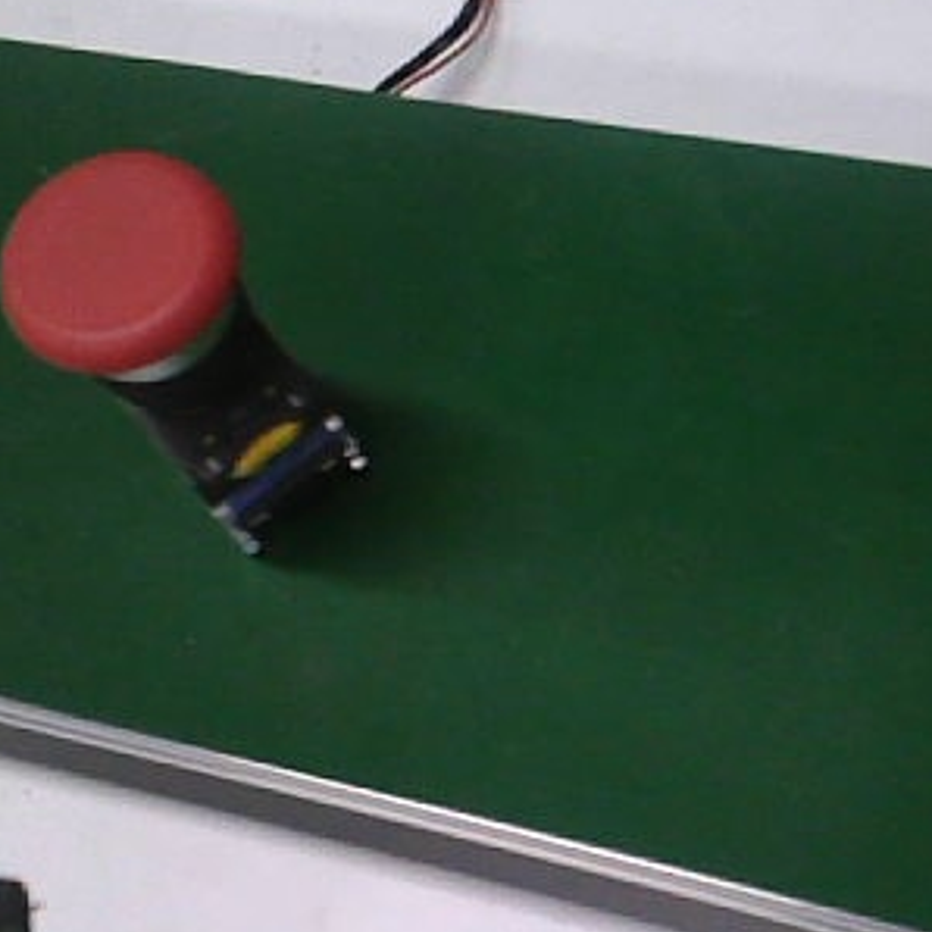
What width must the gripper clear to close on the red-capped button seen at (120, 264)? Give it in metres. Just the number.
0.034
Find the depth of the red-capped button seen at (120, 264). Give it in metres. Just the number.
0.219
